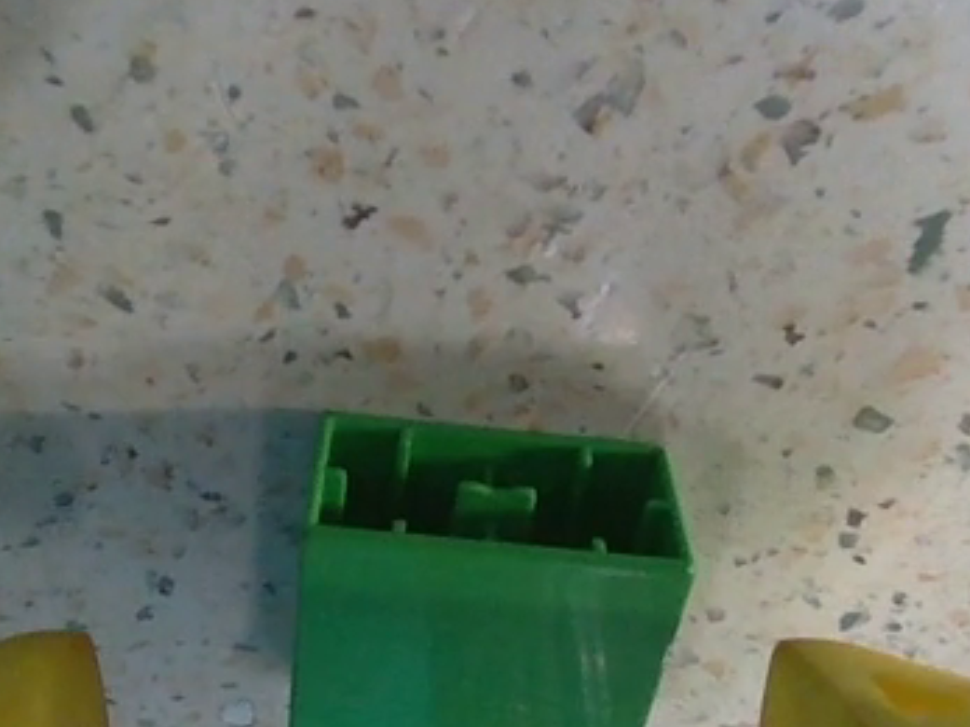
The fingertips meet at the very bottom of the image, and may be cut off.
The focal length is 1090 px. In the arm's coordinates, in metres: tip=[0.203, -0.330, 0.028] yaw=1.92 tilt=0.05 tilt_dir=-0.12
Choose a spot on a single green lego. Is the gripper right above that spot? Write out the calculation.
Single green lego: pixel (485, 633)
Going straight down, the gripper lands at: (428, 687)
Offset right in the picture ≈ 0.005 m
Offset up in the picture ≈ 0.008 m
Picture right, in the arm's axes = (cos(yaw), sin(yaw)) = (cos(1.92), sin(1.92)) = (-0.342, 0.940)
Picture up, in the arm's axes = (-sin(yaw), cos(yaw)) = (-0.940, -0.342)
Move = offset right × picture right + offset up × picture up = 0.005 × (-0.342, 0.940) + 0.008 × (-0.940, -0.342) = (-0.009, 0.002) m
Target = tip + move = (0.203, -0.330) + (-0.009, 0.002) = (0.194, -0.328) m
Distance to move = √((-0.009)² + 0.002²) = 0.009 m
Lined up (within 0.02 m)? 0.009 < 0.02, so yes
